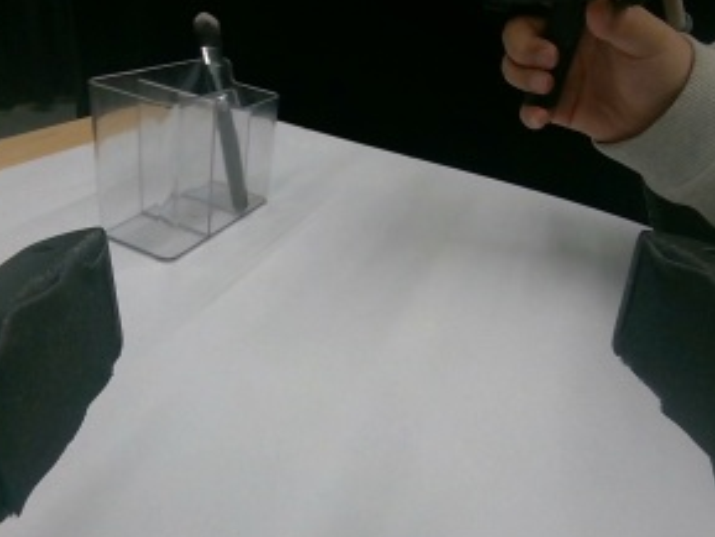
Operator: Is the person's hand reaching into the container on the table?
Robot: No, the hand is held away from the container, at the top right.
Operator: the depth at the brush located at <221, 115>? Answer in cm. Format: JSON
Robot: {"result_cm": 33.2}
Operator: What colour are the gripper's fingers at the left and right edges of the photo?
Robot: The gripper's fingers are a dark, nearly black colour.
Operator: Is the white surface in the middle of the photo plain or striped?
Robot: Plain
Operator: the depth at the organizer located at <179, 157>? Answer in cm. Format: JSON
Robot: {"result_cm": 30.9}
